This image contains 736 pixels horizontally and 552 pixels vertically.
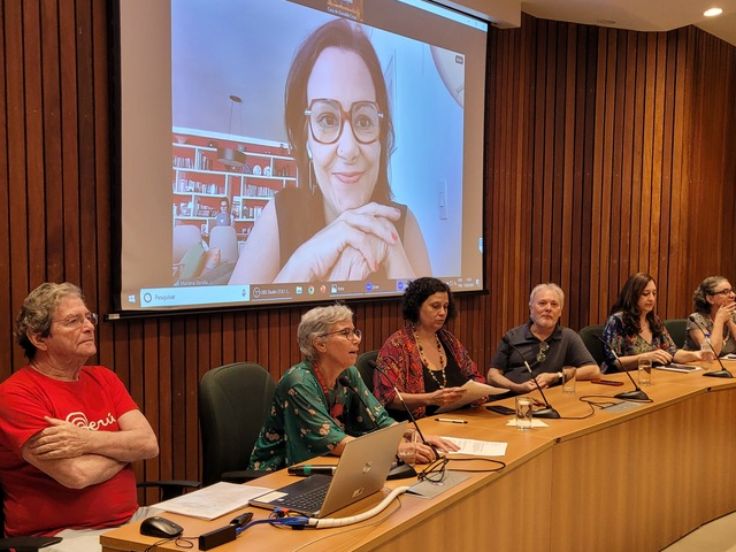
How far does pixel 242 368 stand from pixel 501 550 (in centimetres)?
127

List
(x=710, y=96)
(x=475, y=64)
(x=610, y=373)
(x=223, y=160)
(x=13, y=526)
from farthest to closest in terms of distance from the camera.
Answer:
(x=710, y=96), (x=475, y=64), (x=610, y=373), (x=223, y=160), (x=13, y=526)

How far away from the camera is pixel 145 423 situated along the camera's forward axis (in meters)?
2.67

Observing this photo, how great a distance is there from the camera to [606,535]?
130 inches

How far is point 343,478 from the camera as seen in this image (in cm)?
200

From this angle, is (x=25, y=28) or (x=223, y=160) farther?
(x=223, y=160)

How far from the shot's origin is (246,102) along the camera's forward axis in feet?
13.3

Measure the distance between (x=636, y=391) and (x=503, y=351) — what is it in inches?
27.6

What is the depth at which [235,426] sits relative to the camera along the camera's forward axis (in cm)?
306

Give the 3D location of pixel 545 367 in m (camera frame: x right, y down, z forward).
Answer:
(0.94, 0.49, 4.11)

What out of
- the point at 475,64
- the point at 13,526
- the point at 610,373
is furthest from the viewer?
the point at 475,64

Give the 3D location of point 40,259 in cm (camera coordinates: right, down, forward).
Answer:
(-139, -7, 332)

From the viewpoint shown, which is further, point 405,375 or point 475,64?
point 475,64

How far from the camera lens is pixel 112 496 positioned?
2496 millimetres

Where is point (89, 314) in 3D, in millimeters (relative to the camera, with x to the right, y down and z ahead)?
(-956, 132, 2667)

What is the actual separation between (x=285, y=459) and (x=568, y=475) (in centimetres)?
111

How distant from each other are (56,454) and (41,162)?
1.49m

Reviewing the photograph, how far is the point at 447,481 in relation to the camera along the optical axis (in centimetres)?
238

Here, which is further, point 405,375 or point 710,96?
point 710,96

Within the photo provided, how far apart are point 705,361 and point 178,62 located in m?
3.47

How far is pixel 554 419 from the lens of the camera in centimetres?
326

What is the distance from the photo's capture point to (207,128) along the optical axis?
152 inches

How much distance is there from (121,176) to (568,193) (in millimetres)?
4116
